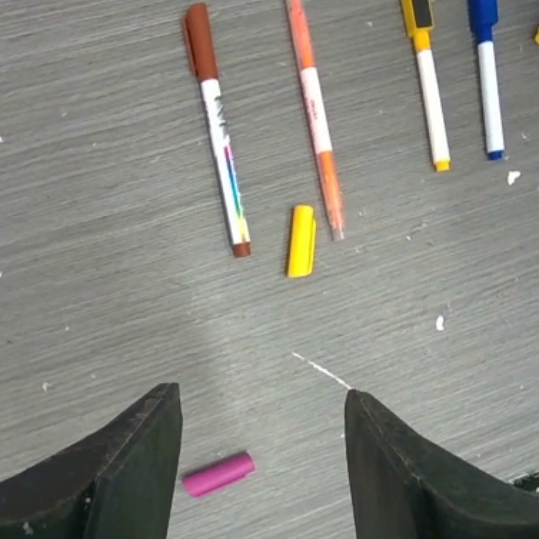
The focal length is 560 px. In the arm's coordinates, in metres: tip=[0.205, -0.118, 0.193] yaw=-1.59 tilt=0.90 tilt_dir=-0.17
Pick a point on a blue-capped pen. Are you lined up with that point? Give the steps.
Blue-capped pen: at (483, 33)
Where the gripper would land, going straight down: (202, 363)
Offset right in the image: about 0.167 m
Offset up in the image: about 0.203 m
Image right, in the arm's axes = (cos(yaw), sin(yaw)) = (cos(-1.59), sin(-1.59)) = (-0.019, -1.000)
Image up, in the arm's axes = (-sin(yaw), cos(yaw)) = (1.000, -0.019)
Move = offset right * image right + offset up * image up = 0.167 * (-0.019, -1.000) + 0.203 * (1.000, -0.019) = (0.200, -0.171) m
Goal = tip + move = (0.205, -0.118) + (0.200, -0.171) = (0.405, -0.289) m
Length of the move = sqrt(0.200^2 + (-0.171)^2) = 0.263 m
Lined up (within 0.02 m)? 0.263 >= 0.02, so no
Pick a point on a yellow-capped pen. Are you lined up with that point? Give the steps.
Yellow-capped pen: at (419, 30)
Where the gripper would land, going straight down: (202, 363)
Offset right in the image: about 0.124 m
Offset up in the image: about 0.199 m
Image right, in the arm's axes = (cos(yaw), sin(yaw)) = (cos(-1.59), sin(-1.59)) = (-0.019, -1.000)
Image up, in the arm's axes = (-sin(yaw), cos(yaw)) = (1.000, -0.019)
Move = offset right * image right + offset up * image up = 0.124 * (-0.019, -1.000) + 0.199 * (1.000, -0.019) = (0.197, -0.128) m
Goal = tip + move = (0.205, -0.118) + (0.197, -0.128) = (0.402, -0.246) m
Length of the move = sqrt(0.197^2 + (-0.128)^2) = 0.235 m
Lined up (within 0.02 m)? 0.235 >= 0.02, so no
